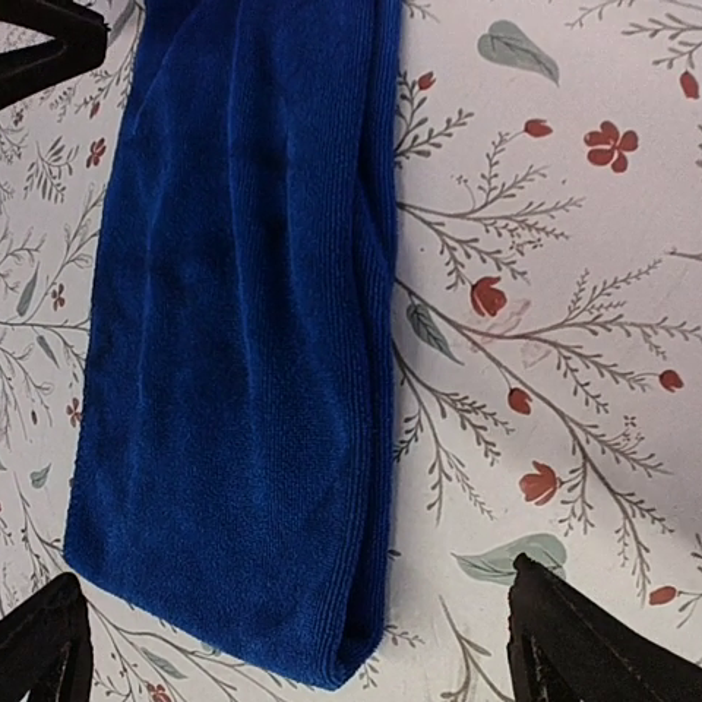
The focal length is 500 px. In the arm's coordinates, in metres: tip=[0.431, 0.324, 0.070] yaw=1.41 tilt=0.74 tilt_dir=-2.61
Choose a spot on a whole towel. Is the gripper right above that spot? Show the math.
Whole towel: pixel (230, 497)
Spot straight below the gripper: (393, 535)
Offset right in the image ~ -0.056 m
Offset up in the image ~ 0.008 m
Image right, in the arm's axes = (cos(yaw), sin(yaw)) = (cos(1.41), sin(1.41)) = (0.160, 0.987)
Image up, in the arm's axes = (-sin(yaw), cos(yaw)) = (-0.987, 0.160)
Move = offset right * image right + offset up * image up = -0.056 * (0.160, 0.987) + 0.008 * (-0.987, 0.160) = (-0.017, -0.054) m
Target = tip + move = (0.431, 0.324) + (-0.017, -0.054) = (0.414, 0.270) m
Distance to move = sqrt((-0.017)**2 + (-0.054)**2) = 0.057 m
Lined up (within 0.02 m)? 0.057 >= 0.02, so no
